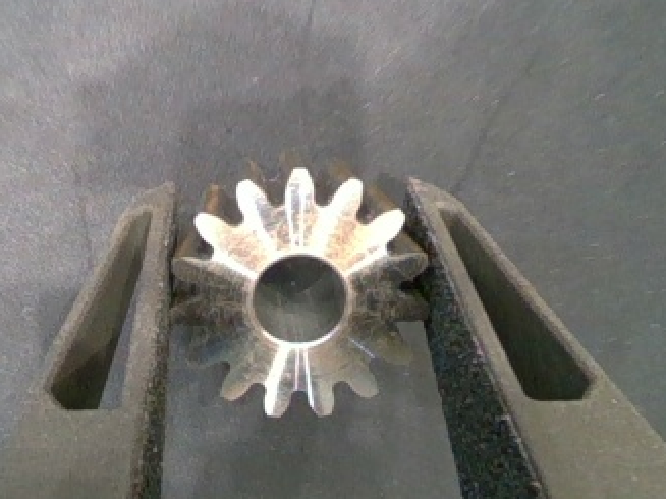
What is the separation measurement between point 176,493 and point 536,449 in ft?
0.358

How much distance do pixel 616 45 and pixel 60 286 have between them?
130 mm

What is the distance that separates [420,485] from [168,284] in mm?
96

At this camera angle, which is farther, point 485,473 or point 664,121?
point 664,121

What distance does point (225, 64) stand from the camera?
0.446 ft

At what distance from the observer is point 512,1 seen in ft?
0.461

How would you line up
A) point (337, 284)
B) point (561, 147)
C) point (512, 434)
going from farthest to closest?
point (561, 147), point (337, 284), point (512, 434)

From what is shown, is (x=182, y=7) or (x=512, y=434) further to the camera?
(x=182, y=7)

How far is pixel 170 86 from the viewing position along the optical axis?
0.136 metres

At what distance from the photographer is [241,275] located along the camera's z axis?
0.103 m

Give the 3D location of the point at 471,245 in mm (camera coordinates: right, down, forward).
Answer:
(20, -1, 104)

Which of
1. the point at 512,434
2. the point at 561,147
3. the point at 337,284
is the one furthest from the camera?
the point at 561,147

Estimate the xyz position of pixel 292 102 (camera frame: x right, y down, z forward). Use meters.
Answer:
(-0.009, -0.031, 0.140)

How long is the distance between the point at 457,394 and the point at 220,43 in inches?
3.33

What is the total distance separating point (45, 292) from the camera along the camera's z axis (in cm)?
14.2

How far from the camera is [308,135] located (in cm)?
14.1

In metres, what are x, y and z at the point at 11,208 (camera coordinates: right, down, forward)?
(-0.071, -0.009, 0.137)

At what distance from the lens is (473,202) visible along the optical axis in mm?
149

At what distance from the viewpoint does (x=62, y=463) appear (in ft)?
0.217

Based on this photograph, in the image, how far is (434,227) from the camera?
105 mm

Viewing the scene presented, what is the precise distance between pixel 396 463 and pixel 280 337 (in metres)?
0.070

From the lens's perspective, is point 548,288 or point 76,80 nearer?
point 76,80
